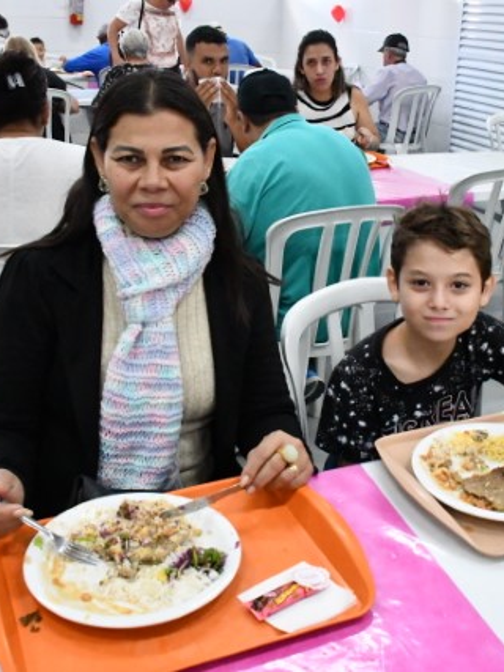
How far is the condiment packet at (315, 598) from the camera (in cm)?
90.2
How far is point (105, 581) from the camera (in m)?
0.929
